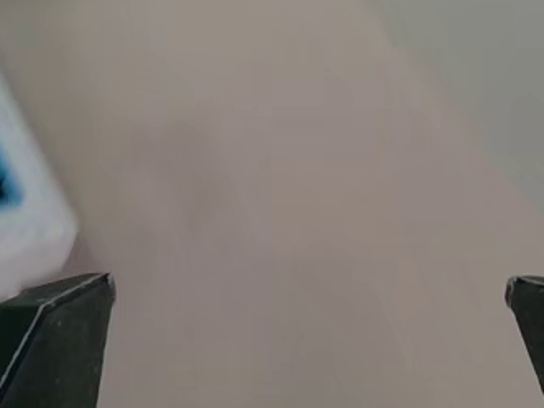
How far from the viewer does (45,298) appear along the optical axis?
7.9 cm

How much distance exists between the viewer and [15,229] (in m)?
0.205

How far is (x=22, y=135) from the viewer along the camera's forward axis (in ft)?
0.725

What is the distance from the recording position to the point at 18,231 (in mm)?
205

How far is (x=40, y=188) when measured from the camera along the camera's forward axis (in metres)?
0.216

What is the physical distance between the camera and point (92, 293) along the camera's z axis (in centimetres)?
9.3

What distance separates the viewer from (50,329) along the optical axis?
0.075 meters

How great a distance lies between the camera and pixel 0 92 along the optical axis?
0.225 meters
